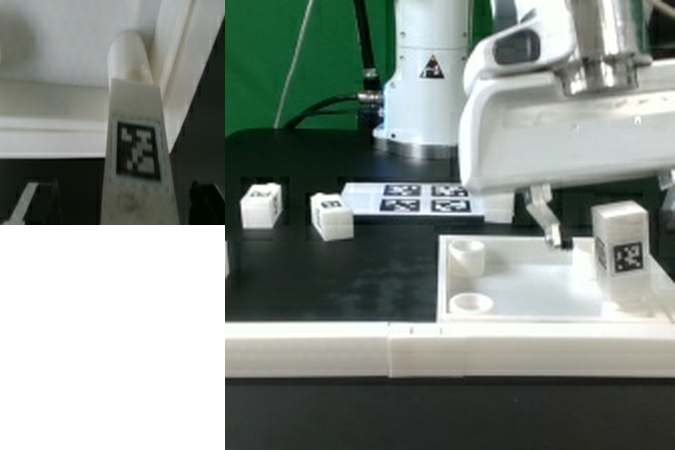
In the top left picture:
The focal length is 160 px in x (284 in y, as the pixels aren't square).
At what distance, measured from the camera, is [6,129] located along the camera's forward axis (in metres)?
0.124

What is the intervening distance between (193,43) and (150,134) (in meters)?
0.051

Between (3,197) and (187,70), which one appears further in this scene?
(3,197)

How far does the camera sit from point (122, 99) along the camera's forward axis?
9.2 cm

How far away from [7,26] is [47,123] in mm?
48

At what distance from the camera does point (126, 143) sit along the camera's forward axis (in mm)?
80

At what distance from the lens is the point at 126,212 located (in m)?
0.065

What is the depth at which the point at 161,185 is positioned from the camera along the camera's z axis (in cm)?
7.1

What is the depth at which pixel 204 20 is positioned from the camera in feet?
0.322

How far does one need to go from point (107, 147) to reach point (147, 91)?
3.5cm

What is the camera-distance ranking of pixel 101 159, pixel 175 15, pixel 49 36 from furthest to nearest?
pixel 101 159 > pixel 49 36 > pixel 175 15

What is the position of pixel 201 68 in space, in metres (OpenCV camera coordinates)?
(0.063, -0.017, 0.114)

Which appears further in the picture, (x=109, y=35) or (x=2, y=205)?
(x=2, y=205)

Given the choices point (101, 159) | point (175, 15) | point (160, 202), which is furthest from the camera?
point (101, 159)

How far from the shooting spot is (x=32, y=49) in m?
0.124

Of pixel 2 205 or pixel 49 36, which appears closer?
pixel 49 36

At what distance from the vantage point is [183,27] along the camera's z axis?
3.93 inches

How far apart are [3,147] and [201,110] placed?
19.4cm

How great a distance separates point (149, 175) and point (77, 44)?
0.275 feet

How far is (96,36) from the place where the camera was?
0.410 ft

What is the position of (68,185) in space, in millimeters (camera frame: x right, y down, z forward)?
(-59, 55, 207)

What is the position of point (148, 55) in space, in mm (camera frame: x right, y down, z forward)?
(29, -26, 136)

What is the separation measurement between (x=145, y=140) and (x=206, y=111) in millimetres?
131
